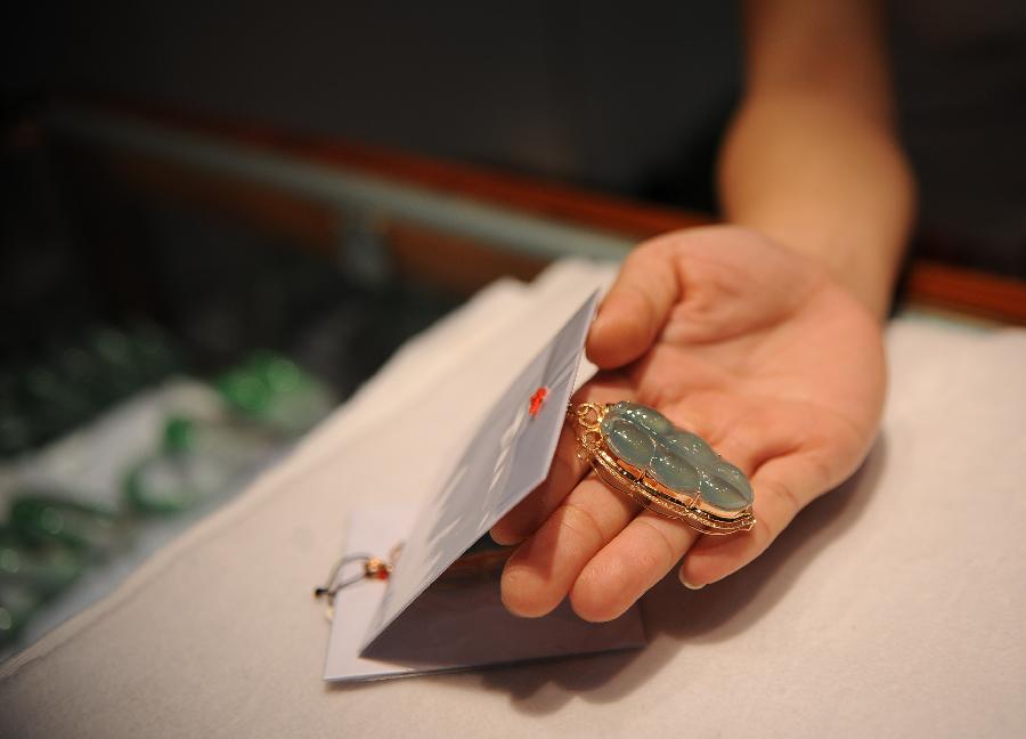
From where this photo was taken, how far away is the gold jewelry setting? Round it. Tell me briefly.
Maybe 11 inches.
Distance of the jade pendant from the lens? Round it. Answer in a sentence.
It's about 11 inches away.
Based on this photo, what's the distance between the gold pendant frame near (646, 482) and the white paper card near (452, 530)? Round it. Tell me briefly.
Approximately 2 inches.
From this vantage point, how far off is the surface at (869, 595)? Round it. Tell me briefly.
Estimated at 12 inches.
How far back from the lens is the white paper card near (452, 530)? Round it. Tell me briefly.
About 11 inches from the camera.
